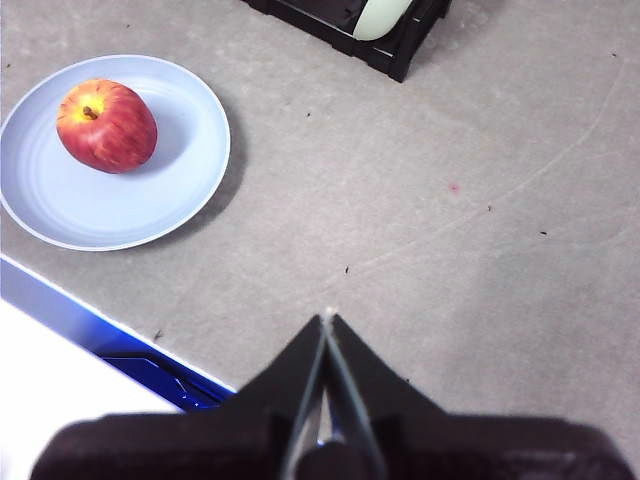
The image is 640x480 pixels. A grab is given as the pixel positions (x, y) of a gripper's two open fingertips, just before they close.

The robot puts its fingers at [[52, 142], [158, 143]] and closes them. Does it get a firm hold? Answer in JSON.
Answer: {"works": true}

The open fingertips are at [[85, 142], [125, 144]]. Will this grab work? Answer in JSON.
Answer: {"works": false, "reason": "too_narrow"}

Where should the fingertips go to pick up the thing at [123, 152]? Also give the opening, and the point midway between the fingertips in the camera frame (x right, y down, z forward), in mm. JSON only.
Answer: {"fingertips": [[57, 157], [159, 104]], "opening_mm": 90, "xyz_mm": [-178, -88, 369]}

